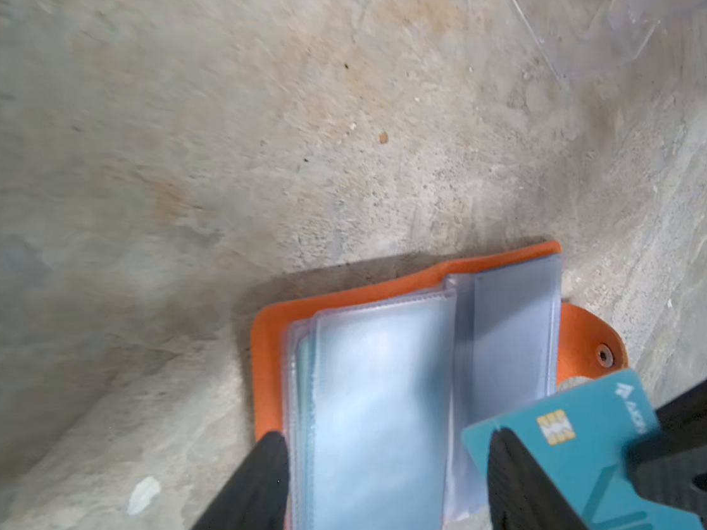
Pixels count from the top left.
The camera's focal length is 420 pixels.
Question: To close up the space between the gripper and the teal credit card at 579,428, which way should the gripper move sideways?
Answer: Right.

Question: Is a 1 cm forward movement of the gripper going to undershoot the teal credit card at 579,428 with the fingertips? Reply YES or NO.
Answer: YES.

